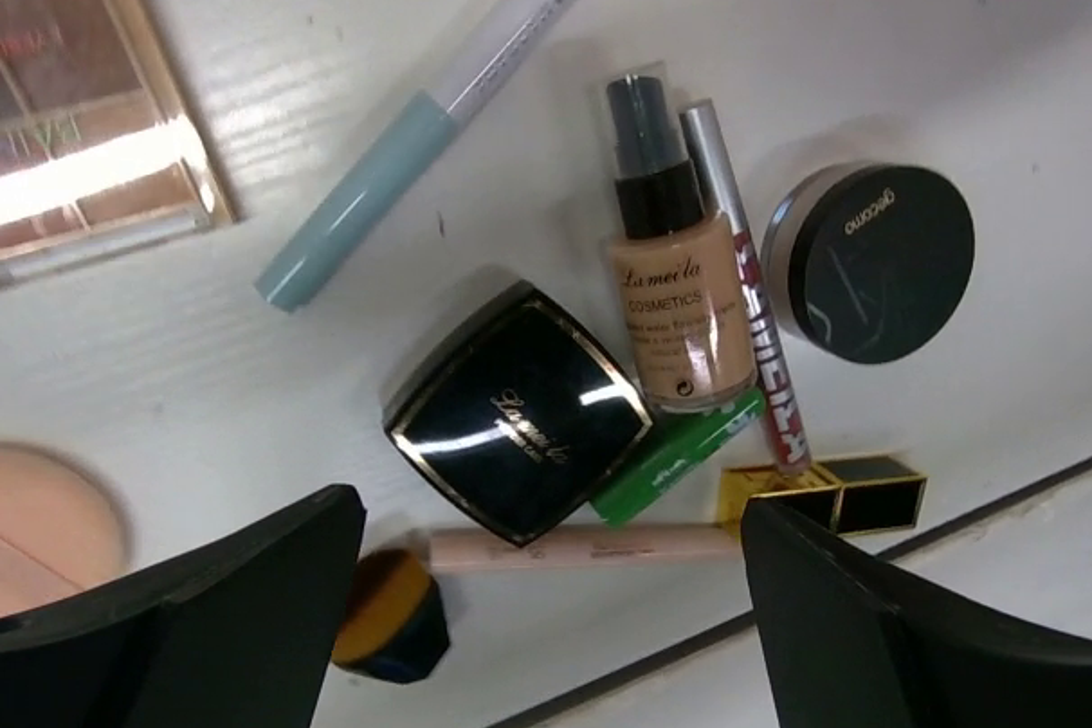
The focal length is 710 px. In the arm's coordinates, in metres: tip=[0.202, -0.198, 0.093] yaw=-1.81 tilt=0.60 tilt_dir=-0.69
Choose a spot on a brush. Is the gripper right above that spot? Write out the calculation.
Brush: pixel (388, 615)
Where the gripper would land: (494, 409)
Gap right in the image: about -0.036 m
Gap up in the image: about -0.064 m
Image right, in the arm's axes = (cos(yaw), sin(yaw)) = (cos(-1.81), sin(-1.81)) = (-0.237, -0.972)
Image up, in the arm's axes = (-sin(yaw), cos(yaw)) = (0.972, -0.237)
Move = gap right * image right + gap up * image up = -0.036 * (-0.237, -0.972) + (-0.064) * (0.972, -0.237) = (-0.054, 0.050) m
Goal = tip + move = (0.202, -0.198) + (-0.054, 0.050) = (0.148, -0.148) m
Distance to move = sqrt((-0.054)^2 + 0.050^2) = 0.074 m
Lined up (within 0.02 m)? 0.074 >= 0.02, so no
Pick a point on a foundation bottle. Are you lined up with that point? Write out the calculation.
Foundation bottle: pixel (678, 294)
Where the gripper would land: (494, 409)
Gap right in the image: about 0.050 m
Gap up in the image: about 0.034 m
Image right, in the arm's axes = (cos(yaw), sin(yaw)) = (cos(-1.81), sin(-1.81)) = (-0.237, -0.972)
Image up, in the arm's axes = (-sin(yaw), cos(yaw)) = (0.972, -0.237)
Move = gap right * image right + gap up * image up = 0.050 * (-0.237, -0.972) + 0.034 * (0.972, -0.237) = (0.021, -0.057) m
Goal = tip + move = (0.202, -0.198) + (0.021, -0.057) = (0.223, -0.255) m
Distance to move = sqrt(0.021^2 + (-0.057)^2) = 0.061 m
Lined up (within 0.02 m)? 0.061 >= 0.02, so no
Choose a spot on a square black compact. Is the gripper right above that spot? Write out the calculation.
Square black compact: pixel (519, 413)
Where the gripper would land: (494, 409)
Gap right in the image: about 0.008 m
Gap up in the image: about -0.002 m
Image right, in the arm's axes = (cos(yaw), sin(yaw)) = (cos(-1.81), sin(-1.81)) = (-0.237, -0.972)
Image up, in the arm's axes = (-sin(yaw), cos(yaw)) = (0.972, -0.237)
Move = gap right * image right + gap up * image up = 0.008 * (-0.237, -0.972) + (-0.002) * (0.972, -0.237) = (-0.004, -0.007) m
Goal = tip + move = (0.202, -0.198) + (-0.004, -0.007) = (0.198, -0.205) m
Distance to move = sqrt((-0.004)^2 + (-0.007)^2) = 0.008 m
Lined up (within 0.02 m)? 0.008 < 0.02, so yes
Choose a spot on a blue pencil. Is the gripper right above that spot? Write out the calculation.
Blue pencil: pixel (417, 139)
Where the gripper would land: (494, 409)
Gap right in the image: about -0.016 m
Gap up in the image: about 0.074 m
Image right, in the arm's axes = (cos(yaw), sin(yaw)) = (cos(-1.81), sin(-1.81)) = (-0.237, -0.972)
Image up, in the arm's axes = (-sin(yaw), cos(yaw)) = (0.972, -0.237)
Move = gap right * image right + gap up * image up = -0.016 * (-0.237, -0.972) + 0.074 * (0.972, -0.237) = (0.076, -0.002) m
Goal = tip + move = (0.202, -0.198) + (0.076, -0.002) = (0.278, -0.200) m
Distance to move = sqrt(0.076^2 + (-0.002)^2) = 0.076 m
Lined up (within 0.02 m)? 0.076 >= 0.02, so no
